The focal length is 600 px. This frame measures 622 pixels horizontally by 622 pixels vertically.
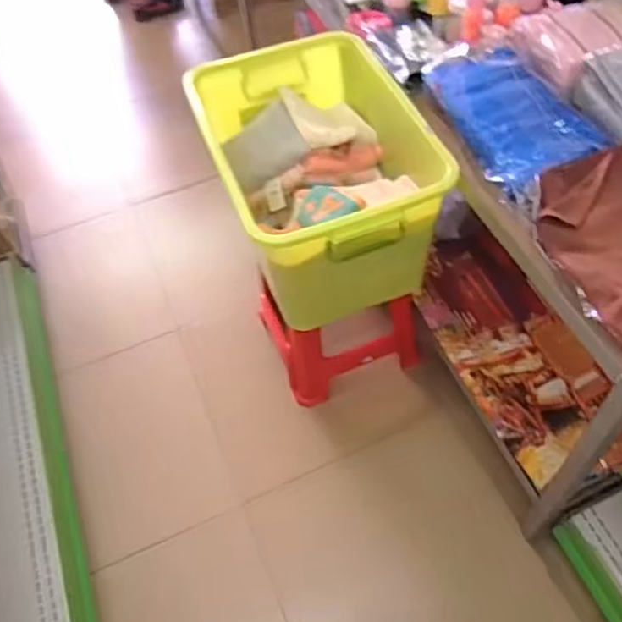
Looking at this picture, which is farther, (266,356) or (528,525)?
(266,356)

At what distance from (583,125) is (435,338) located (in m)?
0.585

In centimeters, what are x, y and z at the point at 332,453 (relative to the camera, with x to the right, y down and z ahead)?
(6.1, 38.6, 159.8)

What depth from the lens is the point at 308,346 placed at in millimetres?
1523

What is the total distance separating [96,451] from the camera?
1.525 meters

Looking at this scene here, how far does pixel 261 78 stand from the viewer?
1294 millimetres

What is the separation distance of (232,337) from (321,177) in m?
0.614

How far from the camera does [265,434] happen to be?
63.59 inches

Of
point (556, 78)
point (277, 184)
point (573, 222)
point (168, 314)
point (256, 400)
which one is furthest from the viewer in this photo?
point (168, 314)

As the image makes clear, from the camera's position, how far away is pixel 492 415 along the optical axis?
1.287 metres

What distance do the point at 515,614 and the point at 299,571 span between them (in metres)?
0.513

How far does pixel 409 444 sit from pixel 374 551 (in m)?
0.277

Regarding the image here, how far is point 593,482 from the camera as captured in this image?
48.69 inches

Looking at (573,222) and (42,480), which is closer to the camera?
(573,222)

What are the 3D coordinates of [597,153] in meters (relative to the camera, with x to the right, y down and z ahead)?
(0.473, -0.258, 0.960)

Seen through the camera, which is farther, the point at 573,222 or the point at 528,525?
the point at 528,525

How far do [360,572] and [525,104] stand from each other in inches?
43.15

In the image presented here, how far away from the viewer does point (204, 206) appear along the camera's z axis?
1923mm

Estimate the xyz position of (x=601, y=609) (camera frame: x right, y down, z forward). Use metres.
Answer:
(0.612, 0.630, 1.189)

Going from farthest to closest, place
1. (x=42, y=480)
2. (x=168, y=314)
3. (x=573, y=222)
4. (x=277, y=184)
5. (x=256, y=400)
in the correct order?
(x=168, y=314) → (x=256, y=400) → (x=42, y=480) → (x=277, y=184) → (x=573, y=222)

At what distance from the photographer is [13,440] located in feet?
4.639

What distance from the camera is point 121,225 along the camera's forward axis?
6.186 ft

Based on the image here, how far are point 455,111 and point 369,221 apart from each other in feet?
0.843
